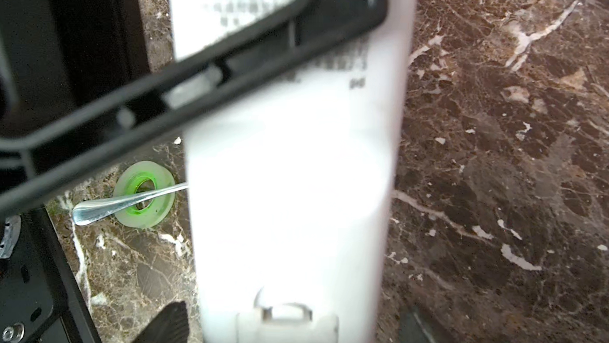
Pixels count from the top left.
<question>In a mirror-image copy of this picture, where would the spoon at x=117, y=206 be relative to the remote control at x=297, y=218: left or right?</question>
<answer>Right.</answer>
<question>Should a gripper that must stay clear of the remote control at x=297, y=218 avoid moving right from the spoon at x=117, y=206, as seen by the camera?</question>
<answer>Yes.</answer>
